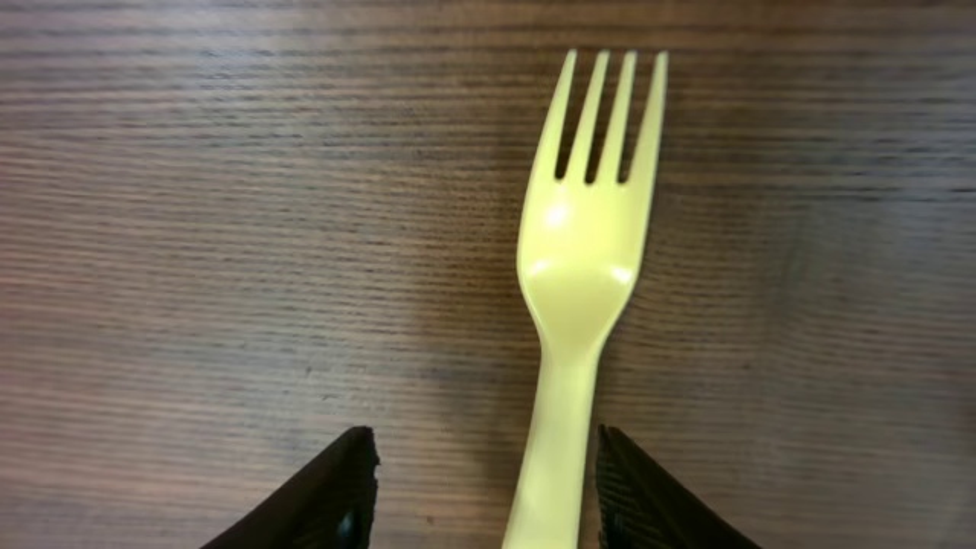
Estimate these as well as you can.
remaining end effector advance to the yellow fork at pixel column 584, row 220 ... 2.4cm
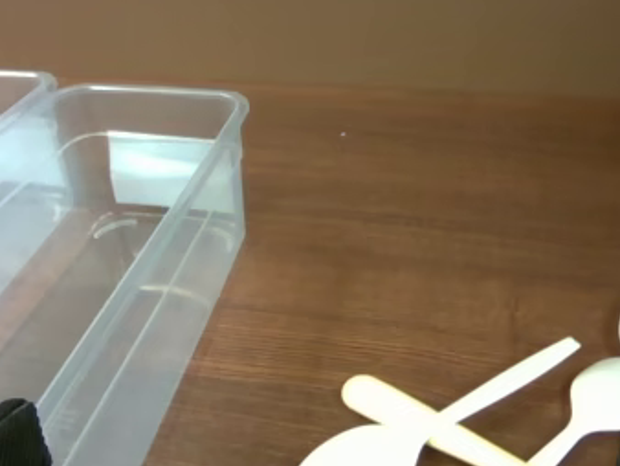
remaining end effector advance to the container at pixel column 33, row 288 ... 24.7cm
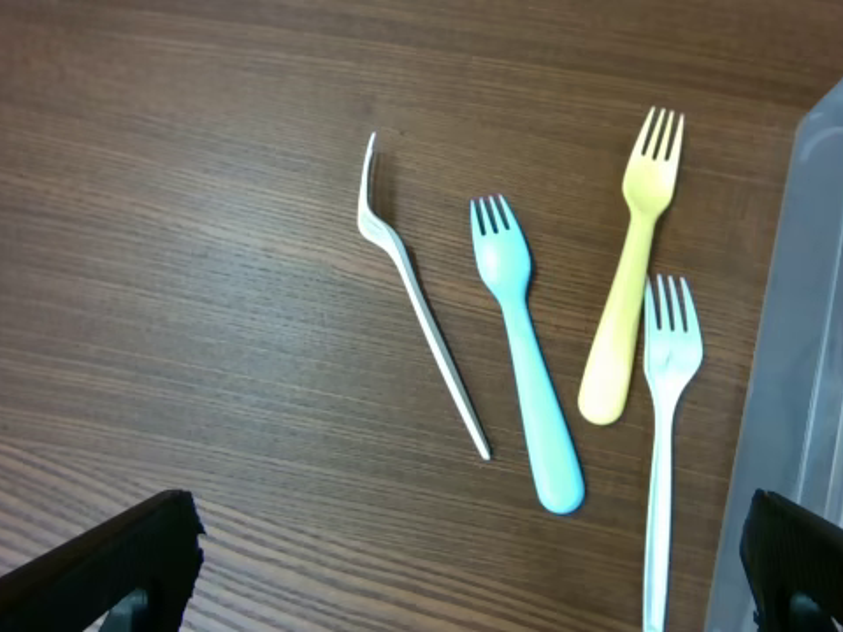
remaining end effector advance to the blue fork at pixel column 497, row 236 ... 19.5cm
